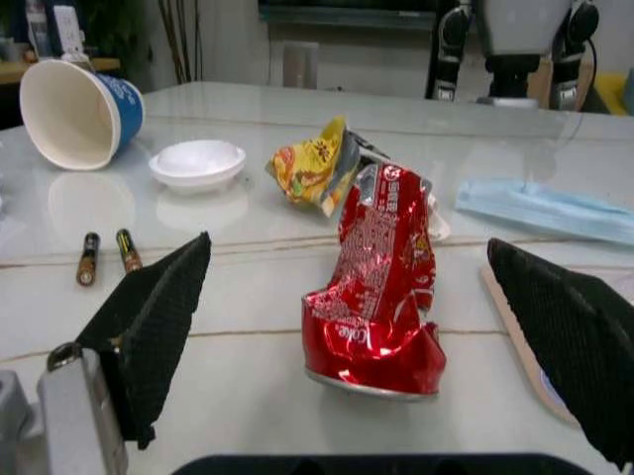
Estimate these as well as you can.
(1) Check whether the distance from the camera to the crushed red can near (381, 282) exceeds 20 cm.
Solution: no
(2) Tell me the distance between pixel (456, 31) and the crushed red can near (381, 282). Use centimetres. Round it. Leave out the unit.
Solution: 89
(3) What's the distance to pixel (326, 195) from the camera position? Use centimetres. Round it. Leave out the unit.
Solution: 27
